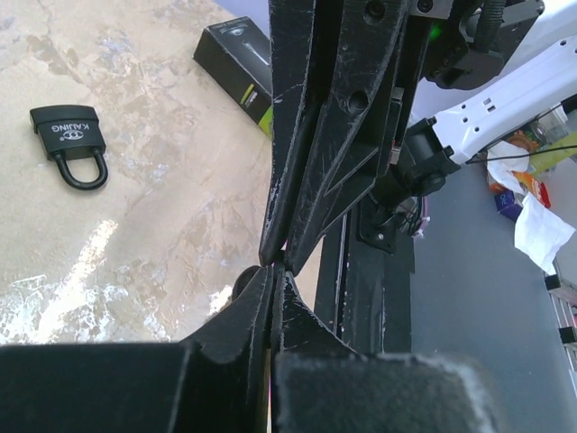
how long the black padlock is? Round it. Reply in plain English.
That's around 9 centimeters.

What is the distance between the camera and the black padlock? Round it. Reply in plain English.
34 centimeters from the camera.

